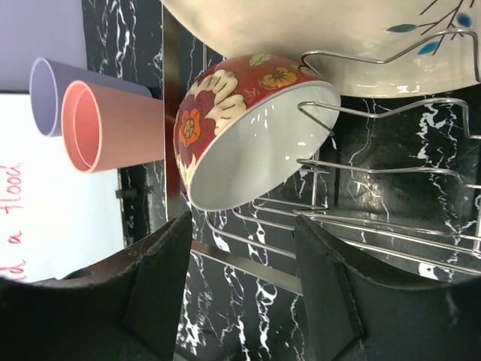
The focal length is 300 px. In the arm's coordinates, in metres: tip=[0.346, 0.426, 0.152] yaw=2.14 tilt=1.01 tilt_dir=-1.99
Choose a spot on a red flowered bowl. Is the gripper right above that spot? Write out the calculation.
Red flowered bowl: pixel (226, 125)
Going straight down, the gripper lands at: (346, 195)
Error right in the image ≈ -0.003 m
Error up in the image ≈ 0.047 m
Image right, in the arm's axes = (cos(yaw), sin(yaw)) = (cos(2.14), sin(2.14)) = (-0.539, 0.842)
Image up, in the arm's axes = (-sin(yaw), cos(yaw)) = (-0.842, -0.539)
Move = error right × image right + error up × image up = -0.003 × (-0.539, 0.842) + 0.047 × (-0.842, -0.539) = (-0.038, -0.028) m
Goal = tip + move = (0.346, 0.426) + (-0.038, -0.028) = (0.308, 0.398) m
Length of the move = √((-0.038)² + (-0.028)²) = 0.047 m
Lined up (within 0.02 m)? 0.047 ≥ 0.02, so no
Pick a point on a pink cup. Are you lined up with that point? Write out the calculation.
Pink cup: pixel (113, 127)
Going straight down, the gripper lands at: (346, 195)
Error right in the image ≈ -0.160 m
Error up in the image ≈ 0.061 m
Image right, in the arm's axes = (cos(yaw), sin(yaw)) = (cos(2.14), sin(2.14)) = (-0.539, 0.842)
Image up, in the arm's axes = (-sin(yaw), cos(yaw)) = (-0.842, -0.539)
Move = error right × image right + error up × image up = -0.160 × (-0.539, 0.842) + 0.061 × (-0.842, -0.539) = (0.035, -0.168) m
Goal = tip + move = (0.346, 0.426) + (0.035, -0.168) = (0.381, 0.258) m
Length of the move = √(0.035² + (-0.168)²) = 0.172 m
Lined up (within 0.02 m)? 0.172 ≥ 0.02, so no
